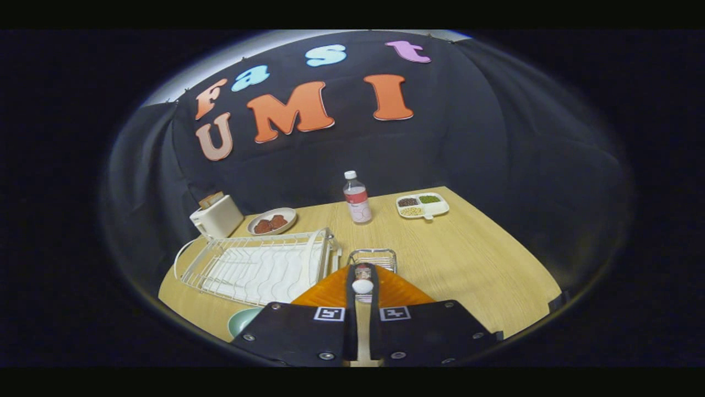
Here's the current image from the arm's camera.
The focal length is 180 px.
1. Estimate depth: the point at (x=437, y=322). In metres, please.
About 0.061 m
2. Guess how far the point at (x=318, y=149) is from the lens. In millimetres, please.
About 647 mm
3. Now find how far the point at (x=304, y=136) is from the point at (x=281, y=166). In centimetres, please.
About 15.9 cm
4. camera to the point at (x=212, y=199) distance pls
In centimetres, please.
About 51.6 cm
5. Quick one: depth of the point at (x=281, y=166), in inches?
About 26.4 in
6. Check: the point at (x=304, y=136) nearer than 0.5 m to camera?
No
